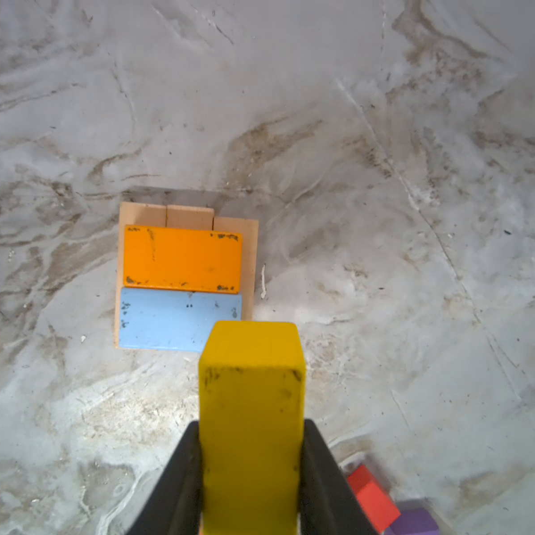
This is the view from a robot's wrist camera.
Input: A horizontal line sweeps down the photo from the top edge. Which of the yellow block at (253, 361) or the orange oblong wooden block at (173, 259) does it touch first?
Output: the orange oblong wooden block
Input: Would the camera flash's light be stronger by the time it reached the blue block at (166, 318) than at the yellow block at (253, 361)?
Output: no
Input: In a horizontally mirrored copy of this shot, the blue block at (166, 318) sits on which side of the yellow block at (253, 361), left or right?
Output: right
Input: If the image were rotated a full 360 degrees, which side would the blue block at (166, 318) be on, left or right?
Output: left
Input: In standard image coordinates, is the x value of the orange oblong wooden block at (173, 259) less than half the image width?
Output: yes
